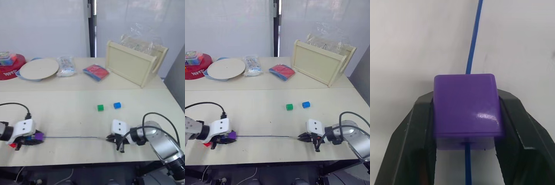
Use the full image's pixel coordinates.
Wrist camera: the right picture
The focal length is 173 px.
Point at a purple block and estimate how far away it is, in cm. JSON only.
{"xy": [466, 108], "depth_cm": 7.5}
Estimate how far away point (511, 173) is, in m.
0.064
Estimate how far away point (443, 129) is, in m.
0.072
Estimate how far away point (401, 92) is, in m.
0.111
